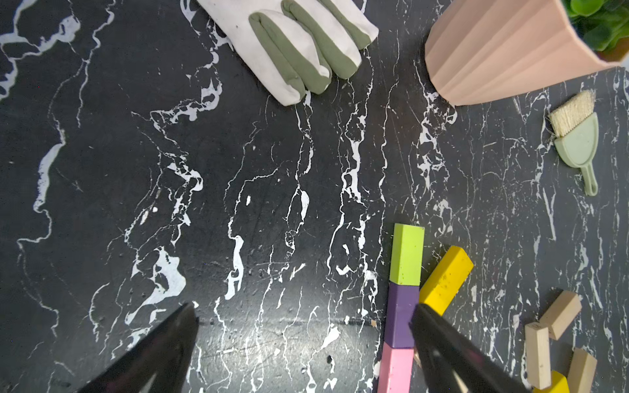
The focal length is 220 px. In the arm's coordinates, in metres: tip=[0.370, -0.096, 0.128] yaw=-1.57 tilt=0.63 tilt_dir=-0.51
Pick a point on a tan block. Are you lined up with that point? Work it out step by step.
Tan block: pixel (562, 311)
Where the gripper would land if lowered straight down: (266, 258)
Offset right in the image ≈ 0.426 m
Offset up in the image ≈ -0.098 m
Image right, in the arm's axes = (cos(yaw), sin(yaw)) = (cos(-1.57), sin(-1.57)) = (0.001, -1.000)
Image up, in the arm's axes = (-sin(yaw), cos(yaw)) = (1.000, 0.001)
Move = offset right × image right + offset up × image up = 0.426 × (0.001, -1.000) + (-0.098) × (1.000, 0.001) = (-0.098, -0.426) m
Goal = tip + move = (0.370, -0.096) + (-0.098, -0.426) = (0.272, -0.522) m
Length of the move = √((-0.098)² + (-0.426)²) = 0.437 m
Lined up (within 0.02 m)? 0.437 ≥ 0.02, so no
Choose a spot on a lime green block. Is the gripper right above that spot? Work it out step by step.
Lime green block: pixel (407, 251)
Where the gripper would land if lowered straight down: (266, 258)
Offset right in the image ≈ 0.149 m
Offset up in the image ≈ 0.000 m
Image right, in the arm's axes = (cos(yaw), sin(yaw)) = (cos(-1.57), sin(-1.57)) = (0.001, -1.000)
Image up, in the arm's axes = (-sin(yaw), cos(yaw)) = (1.000, 0.001)
Move = offset right × image right + offset up × image up = 0.149 × (0.001, -1.000) + 0.000 × (1.000, 0.001) = (0.000, -0.149) m
Goal = tip + move = (0.370, -0.096) + (0.000, -0.149) = (0.370, -0.245) m
Length of the move = √(0.000² + (-0.149)²) = 0.149 m
Lined up (within 0.02 m)? 0.149 ≥ 0.02, so no
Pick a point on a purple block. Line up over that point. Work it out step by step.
Purple block: pixel (403, 302)
Where the gripper would land if lowered straight down: (266, 258)
Offset right in the image ≈ 0.142 m
Offset up in the image ≈ -0.050 m
Image right, in the arm's axes = (cos(yaw), sin(yaw)) = (cos(-1.57), sin(-1.57)) = (0.001, -1.000)
Image up, in the arm's axes = (-sin(yaw), cos(yaw)) = (1.000, 0.001)
Move = offset right × image right + offset up × image up = 0.142 × (0.001, -1.000) + (-0.050) × (1.000, 0.001) = (-0.050, -0.142) m
Goal = tip + move = (0.370, -0.096) + (-0.050, -0.142) = (0.320, -0.238) m
Length of the move = √((-0.050)² + (-0.142)²) = 0.151 m
Lined up before the move (within 0.02 m)? 0.151 ≥ 0.02, so no
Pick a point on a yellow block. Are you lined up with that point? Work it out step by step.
Yellow block: pixel (444, 283)
Where the gripper would land if lowered straight down: (266, 258)
Offset right in the image ≈ 0.201 m
Offset up in the image ≈ -0.037 m
Image right, in the arm's axes = (cos(yaw), sin(yaw)) = (cos(-1.57), sin(-1.57)) = (0.001, -1.000)
Image up, in the arm's axes = (-sin(yaw), cos(yaw)) = (1.000, 0.001)
Move = offset right × image right + offset up × image up = 0.201 × (0.001, -1.000) + (-0.037) × (1.000, 0.001) = (-0.037, -0.201) m
Goal = tip + move = (0.370, -0.096) + (-0.037, -0.201) = (0.333, -0.297) m
Length of the move = √((-0.037)² + (-0.201)²) = 0.204 m
Lined up (within 0.02 m)? 0.204 ≥ 0.02, so no
